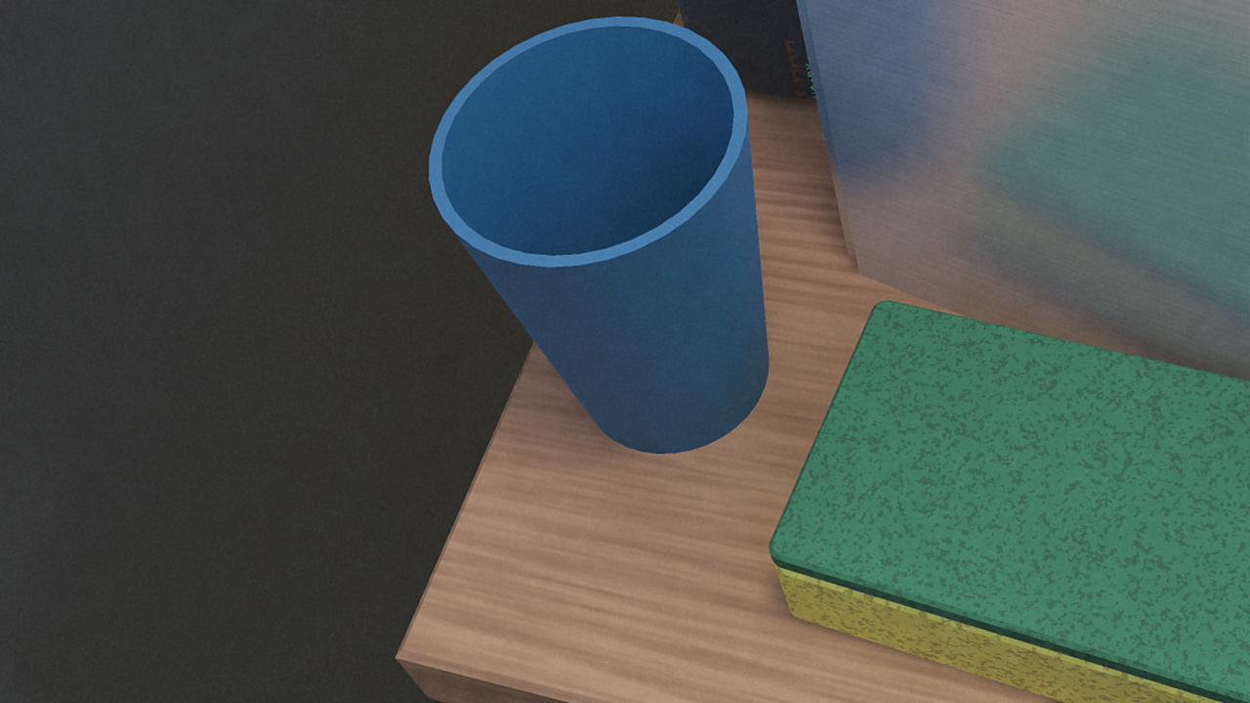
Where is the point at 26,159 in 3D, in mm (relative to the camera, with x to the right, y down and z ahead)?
(-209, -67, 572)

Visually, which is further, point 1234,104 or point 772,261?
point 772,261

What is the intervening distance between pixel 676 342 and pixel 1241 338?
12.6 cm

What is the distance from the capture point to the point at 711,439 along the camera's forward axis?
422mm

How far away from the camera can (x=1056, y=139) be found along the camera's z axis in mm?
348

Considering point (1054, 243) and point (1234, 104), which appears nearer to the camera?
point (1234, 104)

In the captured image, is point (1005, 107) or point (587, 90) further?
point (587, 90)

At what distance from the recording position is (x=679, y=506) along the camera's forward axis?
1.361 feet

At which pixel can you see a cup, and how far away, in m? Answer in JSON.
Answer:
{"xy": [604, 179], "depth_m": 0.415}

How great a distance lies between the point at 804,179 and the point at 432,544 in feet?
1.581

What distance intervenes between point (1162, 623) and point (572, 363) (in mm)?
144

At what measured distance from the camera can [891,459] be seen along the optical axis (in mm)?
370

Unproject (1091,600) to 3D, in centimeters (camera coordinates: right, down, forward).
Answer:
(9.7, 5.2, 34.0)

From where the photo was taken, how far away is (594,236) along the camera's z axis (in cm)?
42.7

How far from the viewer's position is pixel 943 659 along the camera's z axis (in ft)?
1.215

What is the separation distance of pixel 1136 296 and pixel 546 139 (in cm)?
14.4

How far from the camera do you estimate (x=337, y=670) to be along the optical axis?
82.2 centimetres

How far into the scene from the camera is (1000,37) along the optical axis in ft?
1.092
